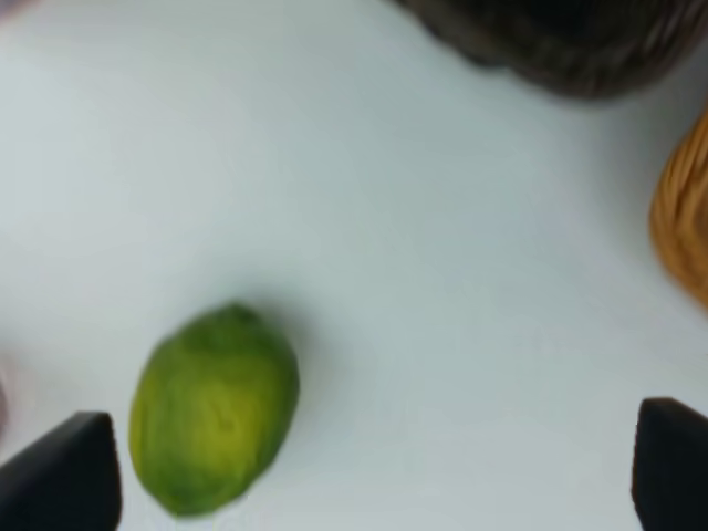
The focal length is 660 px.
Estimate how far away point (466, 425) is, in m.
0.30
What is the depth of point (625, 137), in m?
0.30
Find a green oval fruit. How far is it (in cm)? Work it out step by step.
Position in the image: (216, 408)
Endpoints: (141, 484), (280, 332)
Apparent size = sqrt((280 - 141)^2 + (484 - 332)^2) = 206 px
True size: about 7.3 cm
Depth = focal length * true size / apparent size = 660 * 7.3 / 206 = 23.4 cm
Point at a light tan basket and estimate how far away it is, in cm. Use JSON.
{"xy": [685, 221], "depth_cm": 23.4}
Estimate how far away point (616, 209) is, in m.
0.30
